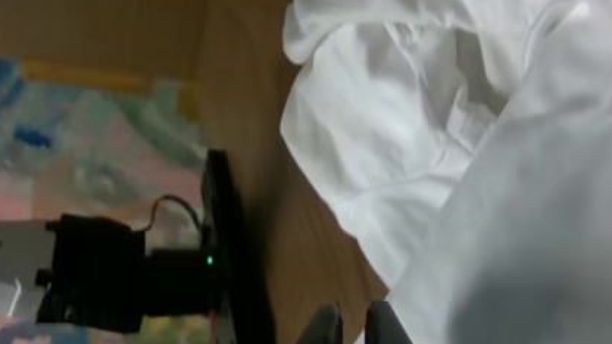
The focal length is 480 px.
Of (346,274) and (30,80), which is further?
(30,80)

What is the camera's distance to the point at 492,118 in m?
0.154

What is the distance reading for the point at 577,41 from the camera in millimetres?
122

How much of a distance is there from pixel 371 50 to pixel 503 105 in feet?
0.252

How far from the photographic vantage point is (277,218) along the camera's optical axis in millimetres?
405

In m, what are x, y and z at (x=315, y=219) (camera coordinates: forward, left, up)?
(0.325, -0.007, -0.032)

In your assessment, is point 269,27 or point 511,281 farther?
point 269,27

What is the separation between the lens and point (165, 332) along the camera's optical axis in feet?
4.210

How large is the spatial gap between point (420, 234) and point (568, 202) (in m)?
0.063

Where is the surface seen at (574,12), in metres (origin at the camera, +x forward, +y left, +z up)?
(0.124, -0.074, 0.044)

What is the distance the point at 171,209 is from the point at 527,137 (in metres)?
0.459

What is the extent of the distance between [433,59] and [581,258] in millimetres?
95

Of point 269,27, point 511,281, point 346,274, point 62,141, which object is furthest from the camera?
point 62,141

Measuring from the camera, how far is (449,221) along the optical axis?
0.155 metres

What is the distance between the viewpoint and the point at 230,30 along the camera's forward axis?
0.665 m

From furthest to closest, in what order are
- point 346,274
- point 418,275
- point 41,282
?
point 41,282, point 346,274, point 418,275

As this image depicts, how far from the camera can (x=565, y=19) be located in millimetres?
127

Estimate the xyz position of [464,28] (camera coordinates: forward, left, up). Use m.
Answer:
(0.172, -0.059, 0.054)

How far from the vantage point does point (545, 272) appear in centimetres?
13.0

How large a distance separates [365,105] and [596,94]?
119 mm

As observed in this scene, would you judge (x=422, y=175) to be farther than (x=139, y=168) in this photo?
No

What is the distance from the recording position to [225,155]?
61.2 cm

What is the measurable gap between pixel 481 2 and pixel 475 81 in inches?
1.08
